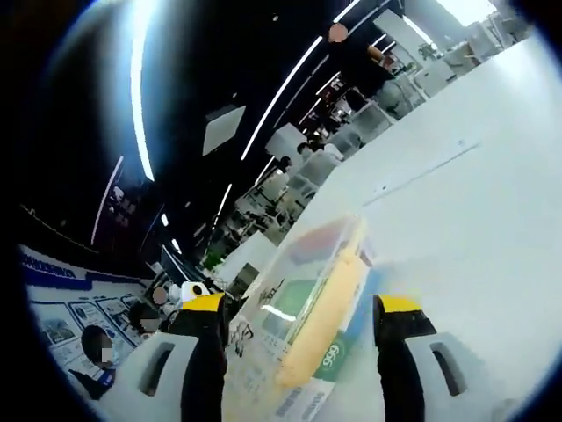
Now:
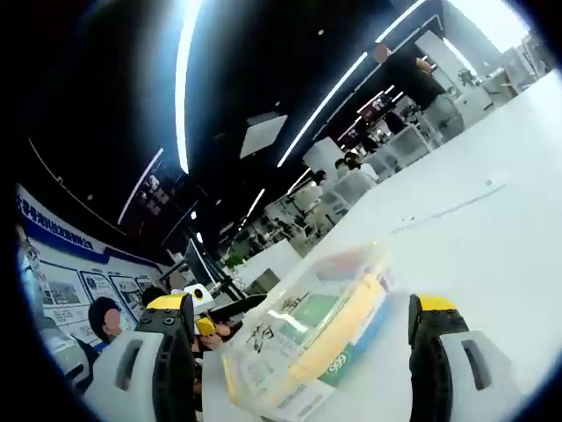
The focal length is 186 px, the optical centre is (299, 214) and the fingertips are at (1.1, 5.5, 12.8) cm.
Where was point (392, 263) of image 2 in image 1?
[369, 232]
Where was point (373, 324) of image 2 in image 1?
[362, 305]
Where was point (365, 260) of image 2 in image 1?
[339, 234]
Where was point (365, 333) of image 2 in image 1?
[355, 316]
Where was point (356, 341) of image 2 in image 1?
[347, 327]
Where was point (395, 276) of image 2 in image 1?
[376, 247]
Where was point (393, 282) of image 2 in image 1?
[376, 254]
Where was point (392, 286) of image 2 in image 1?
[374, 258]
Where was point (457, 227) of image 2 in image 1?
[434, 189]
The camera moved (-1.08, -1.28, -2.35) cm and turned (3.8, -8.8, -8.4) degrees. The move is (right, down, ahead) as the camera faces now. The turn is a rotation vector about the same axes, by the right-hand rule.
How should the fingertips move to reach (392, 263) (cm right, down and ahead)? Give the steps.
Match in image 1: (369, 232)
Lens distortion: too large to triangulate
Estimated depth ~ 30.1 cm
Right of the camera ~ 17.0 cm
Down from the camera ~ 8.9 cm
From the fingertips = (right, down, depth) - fingertips = (17.0, 8.9, 30.1) - (1.1, 5.5, 12.8) = (15.9, 3.4, 17.3) cm
If I closed now, would that point be between the fingertips? no
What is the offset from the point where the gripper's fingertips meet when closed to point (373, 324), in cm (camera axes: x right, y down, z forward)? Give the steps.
Match in image 1: (362, 305)
Lens distortion: too large to triangulate
Estimated depth ~ 19.0 cm
Right of the camera ~ 9.3 cm
Down from the camera ~ 13.8 cm
From the fingertips = (right, down, depth) - fingertips = (9.3, 13.8, 19.0) - (1.1, 5.5, 12.8) = (8.2, 8.3, 6.2) cm
If I closed now, would that point be between the fingertips? no
